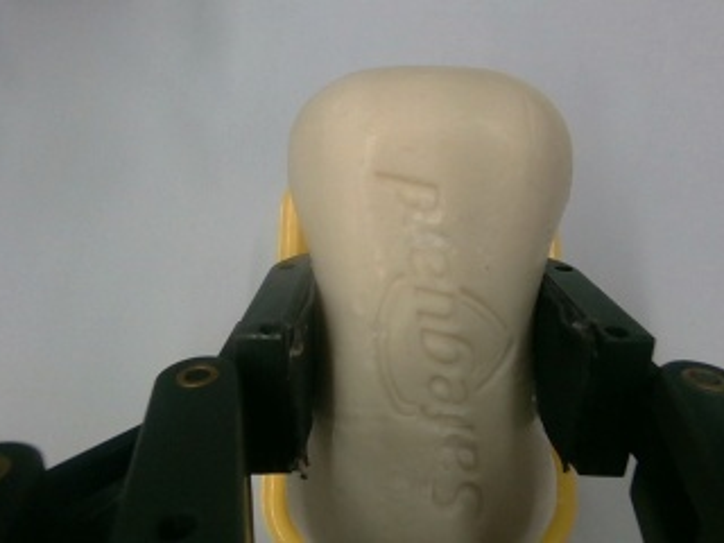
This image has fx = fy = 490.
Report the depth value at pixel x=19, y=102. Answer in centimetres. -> 20.4 centimetres or so.
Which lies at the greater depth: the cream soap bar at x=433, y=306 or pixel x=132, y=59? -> I think pixel x=132, y=59.
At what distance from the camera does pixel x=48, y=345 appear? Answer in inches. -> I'd estimate 7.2 inches.
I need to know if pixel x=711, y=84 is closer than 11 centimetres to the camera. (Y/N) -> N.
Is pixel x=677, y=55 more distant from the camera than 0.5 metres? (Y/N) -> N.
